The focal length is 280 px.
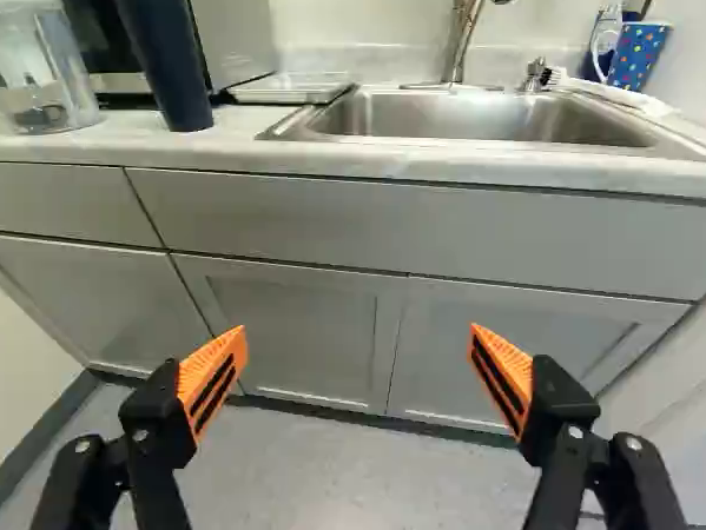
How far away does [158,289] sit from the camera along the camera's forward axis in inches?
24.19

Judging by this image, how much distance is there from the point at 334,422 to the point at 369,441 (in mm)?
116

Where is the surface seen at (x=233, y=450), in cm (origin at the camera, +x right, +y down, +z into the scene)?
(-33.6, 52.5, 77.6)

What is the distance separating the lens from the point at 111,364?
0.853 m

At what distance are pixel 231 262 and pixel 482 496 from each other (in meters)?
0.837

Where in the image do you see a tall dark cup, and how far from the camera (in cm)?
(165,59), 37.6 cm

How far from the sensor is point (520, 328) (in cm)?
51.1

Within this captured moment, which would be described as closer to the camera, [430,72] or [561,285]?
[561,285]

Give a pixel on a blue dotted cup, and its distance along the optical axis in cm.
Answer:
(639, 54), 55.5 cm

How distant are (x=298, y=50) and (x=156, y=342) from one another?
35.57 inches

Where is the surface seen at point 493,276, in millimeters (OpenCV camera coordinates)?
(223, 18, 442)

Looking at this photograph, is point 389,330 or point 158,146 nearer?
point 158,146

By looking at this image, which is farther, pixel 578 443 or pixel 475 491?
pixel 475 491

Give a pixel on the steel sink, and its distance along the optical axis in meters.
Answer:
[462,116], 0.712 meters

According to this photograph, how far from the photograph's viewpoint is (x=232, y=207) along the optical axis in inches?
17.19

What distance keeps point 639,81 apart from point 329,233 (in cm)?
75.6

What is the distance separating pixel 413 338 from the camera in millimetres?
577

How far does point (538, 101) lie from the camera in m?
0.667

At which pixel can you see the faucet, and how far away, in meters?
(462,30), 0.614 meters

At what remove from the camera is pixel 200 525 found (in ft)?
2.134

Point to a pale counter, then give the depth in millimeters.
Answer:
(244, 132), 426 millimeters

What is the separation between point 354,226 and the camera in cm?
42.3
